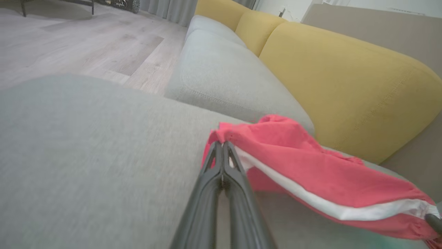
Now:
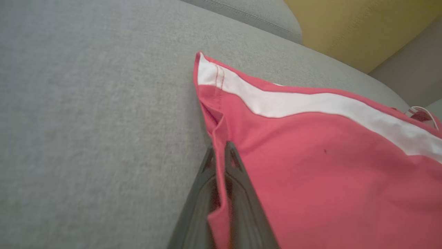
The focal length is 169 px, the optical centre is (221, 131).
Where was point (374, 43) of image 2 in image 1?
[382, 138]
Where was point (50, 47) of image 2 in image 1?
[149, 173]
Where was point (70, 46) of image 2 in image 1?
[160, 171]
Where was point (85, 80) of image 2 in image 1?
[170, 201]
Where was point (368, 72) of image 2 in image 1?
[383, 160]
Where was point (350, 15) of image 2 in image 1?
[355, 116]
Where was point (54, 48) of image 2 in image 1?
[151, 174]
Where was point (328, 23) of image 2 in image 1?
[336, 120]
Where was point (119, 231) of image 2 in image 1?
out of view
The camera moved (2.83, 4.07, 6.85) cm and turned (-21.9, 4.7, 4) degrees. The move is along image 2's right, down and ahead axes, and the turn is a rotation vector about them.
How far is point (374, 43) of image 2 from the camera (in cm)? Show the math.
In image 1: (382, 138)
Lens distortion: too large to triangulate
Estimated depth ≈ 51.3 cm
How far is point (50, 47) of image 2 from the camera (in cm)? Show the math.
In image 1: (149, 173)
Lens distortion: too large to triangulate
Estimated depth ≈ 11.2 cm
